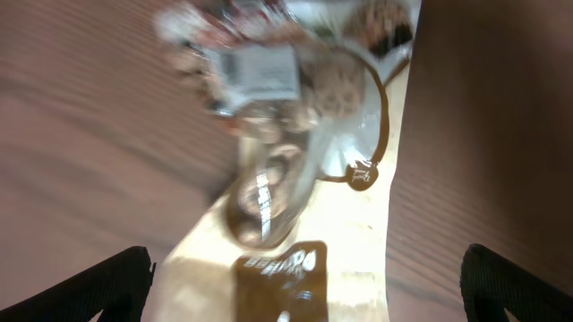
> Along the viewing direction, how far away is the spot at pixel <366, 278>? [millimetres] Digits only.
216
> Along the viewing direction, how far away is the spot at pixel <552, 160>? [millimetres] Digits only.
198
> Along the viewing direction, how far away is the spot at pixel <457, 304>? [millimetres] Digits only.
216
